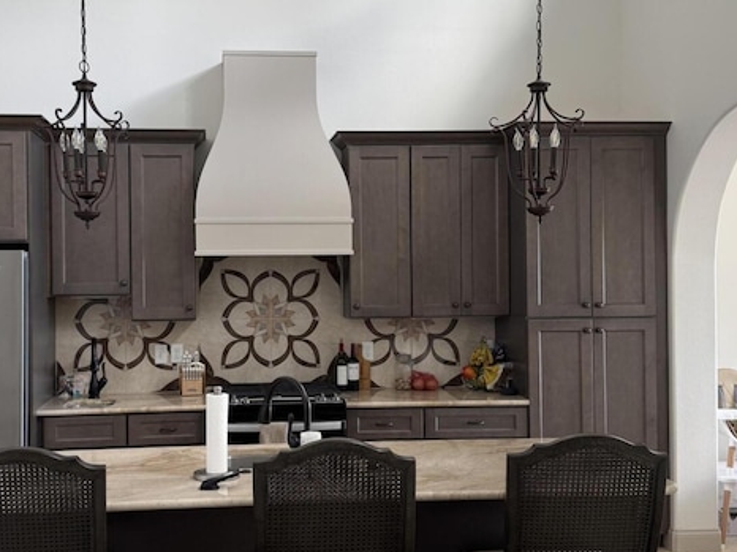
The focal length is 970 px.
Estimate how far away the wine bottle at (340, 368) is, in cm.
570.7
